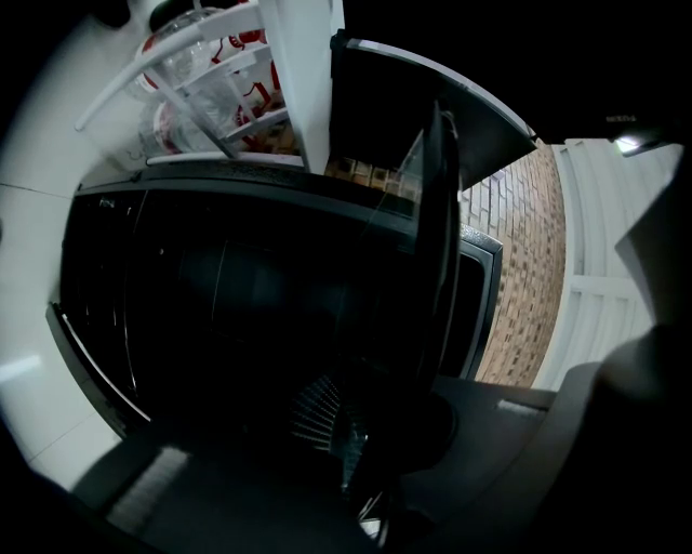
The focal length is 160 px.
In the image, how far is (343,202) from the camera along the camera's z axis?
0.134 m

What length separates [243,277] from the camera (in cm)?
32.9

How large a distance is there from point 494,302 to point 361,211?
181 mm

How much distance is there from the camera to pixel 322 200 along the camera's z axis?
0.133m

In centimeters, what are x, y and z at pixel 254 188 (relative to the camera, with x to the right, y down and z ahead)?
(-8.4, -8.0, 12.7)

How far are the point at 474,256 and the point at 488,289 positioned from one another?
0.137 feet

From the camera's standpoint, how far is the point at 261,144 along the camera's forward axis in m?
0.479

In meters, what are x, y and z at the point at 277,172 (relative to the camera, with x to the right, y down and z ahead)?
(-0.063, -0.094, 0.128)

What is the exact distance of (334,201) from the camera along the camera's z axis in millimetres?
134

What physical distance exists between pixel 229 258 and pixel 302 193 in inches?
11.71

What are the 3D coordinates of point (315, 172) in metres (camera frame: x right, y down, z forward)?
(-0.084, -0.277, 0.389)

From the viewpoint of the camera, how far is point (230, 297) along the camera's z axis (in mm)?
328

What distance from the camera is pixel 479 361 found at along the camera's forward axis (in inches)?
5.78

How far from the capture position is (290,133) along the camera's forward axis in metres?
0.484

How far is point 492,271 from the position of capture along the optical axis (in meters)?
0.151

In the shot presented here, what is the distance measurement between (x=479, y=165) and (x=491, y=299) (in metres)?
0.434
